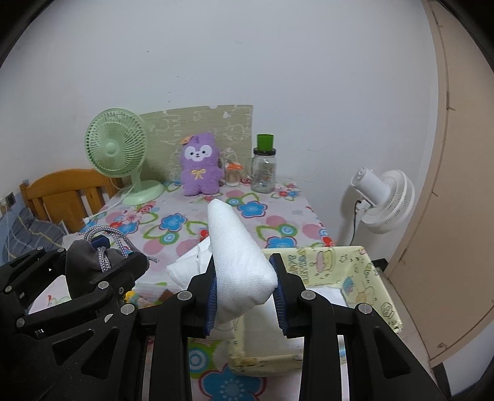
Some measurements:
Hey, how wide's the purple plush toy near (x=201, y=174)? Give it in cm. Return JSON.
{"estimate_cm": 12.3}

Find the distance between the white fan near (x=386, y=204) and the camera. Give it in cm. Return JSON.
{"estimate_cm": 57.9}

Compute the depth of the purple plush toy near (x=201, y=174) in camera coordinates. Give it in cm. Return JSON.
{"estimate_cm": 58.1}

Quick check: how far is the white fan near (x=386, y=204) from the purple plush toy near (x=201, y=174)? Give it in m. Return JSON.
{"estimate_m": 0.682}

